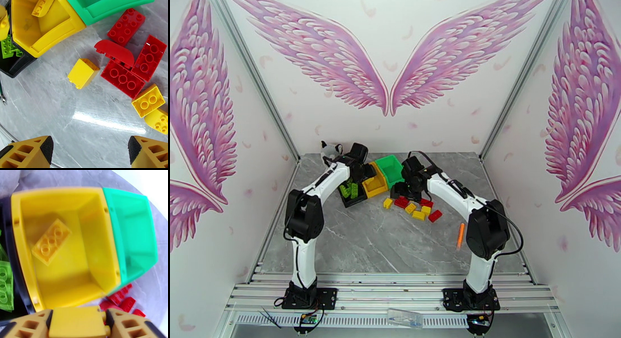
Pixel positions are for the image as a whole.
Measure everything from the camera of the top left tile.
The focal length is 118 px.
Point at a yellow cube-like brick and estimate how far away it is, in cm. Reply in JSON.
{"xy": [83, 73], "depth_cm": 18.0}
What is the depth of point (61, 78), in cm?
23.5
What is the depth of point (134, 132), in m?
0.198
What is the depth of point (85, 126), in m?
0.236
